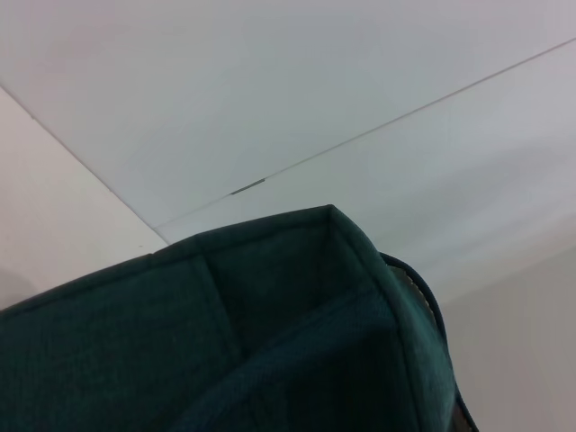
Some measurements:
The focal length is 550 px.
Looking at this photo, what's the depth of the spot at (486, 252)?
126.0 cm
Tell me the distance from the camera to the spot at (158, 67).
43.4 cm
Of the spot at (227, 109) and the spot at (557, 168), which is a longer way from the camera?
The spot at (557, 168)
